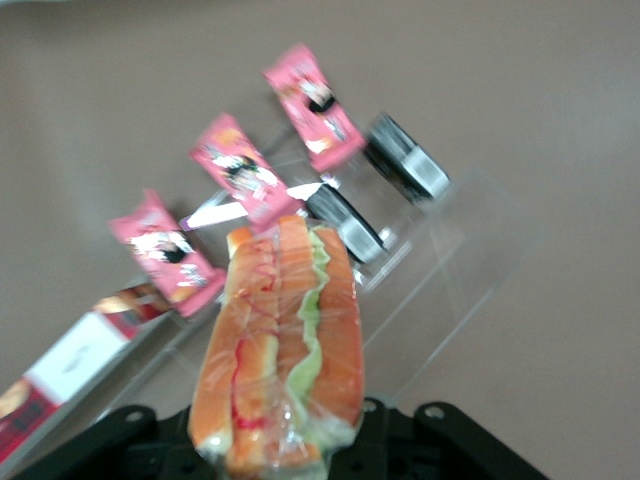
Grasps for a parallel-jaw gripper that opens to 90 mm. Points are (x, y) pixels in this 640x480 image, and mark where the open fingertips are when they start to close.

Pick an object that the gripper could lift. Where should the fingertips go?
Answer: [[365, 128], [443, 197]]

